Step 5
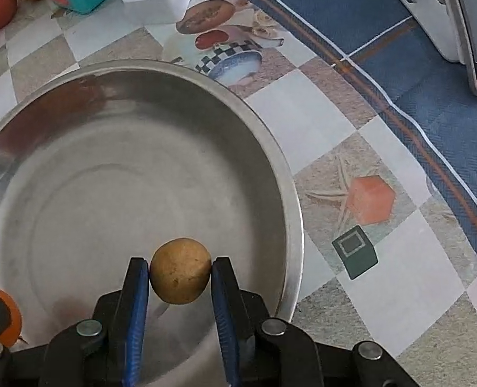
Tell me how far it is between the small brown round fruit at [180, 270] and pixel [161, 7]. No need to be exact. ~22 cm
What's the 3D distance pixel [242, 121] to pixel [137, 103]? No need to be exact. ~8 cm
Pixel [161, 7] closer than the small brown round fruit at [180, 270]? No
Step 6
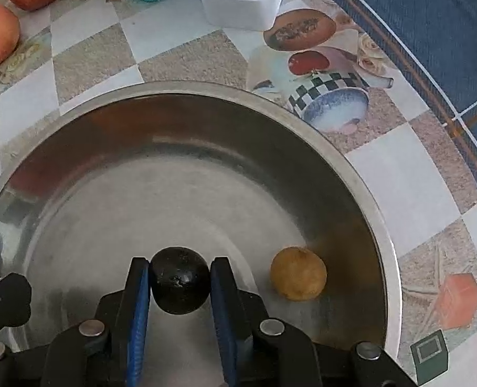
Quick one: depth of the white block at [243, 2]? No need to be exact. ~18 cm
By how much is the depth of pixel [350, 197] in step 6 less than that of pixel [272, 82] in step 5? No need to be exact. 8 cm
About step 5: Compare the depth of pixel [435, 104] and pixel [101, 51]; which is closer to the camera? Pixel [435, 104]
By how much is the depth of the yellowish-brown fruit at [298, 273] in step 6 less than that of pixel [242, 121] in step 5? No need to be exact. 3 cm
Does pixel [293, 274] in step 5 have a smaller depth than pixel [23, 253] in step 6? Yes
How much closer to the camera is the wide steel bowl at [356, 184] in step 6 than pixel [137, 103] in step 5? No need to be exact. 7 cm
